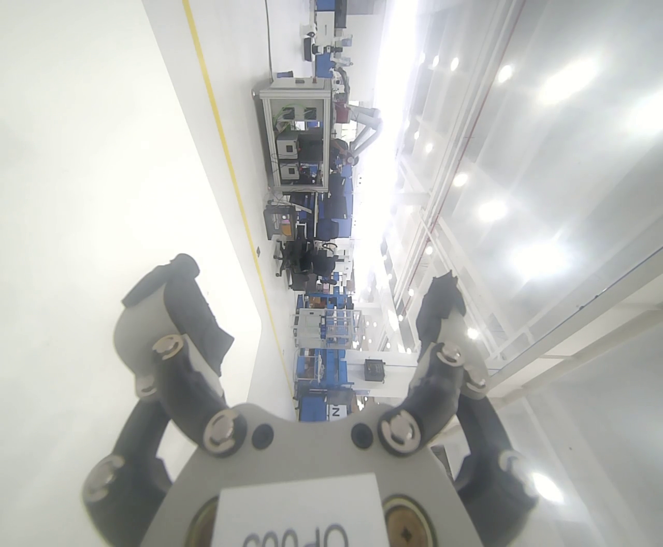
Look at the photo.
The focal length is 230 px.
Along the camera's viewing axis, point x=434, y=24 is 184 inches out.
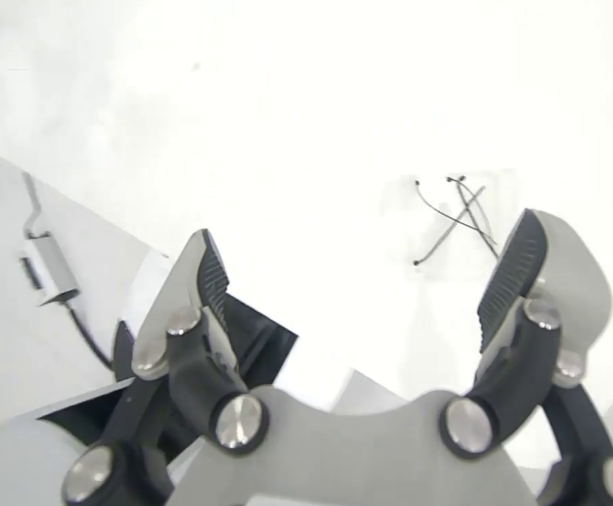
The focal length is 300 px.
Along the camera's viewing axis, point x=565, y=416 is 3 inches out.
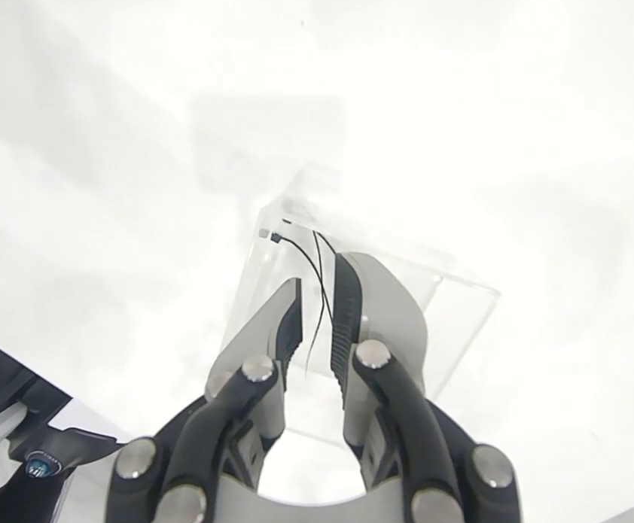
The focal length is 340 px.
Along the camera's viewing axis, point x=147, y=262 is 7 inches out.
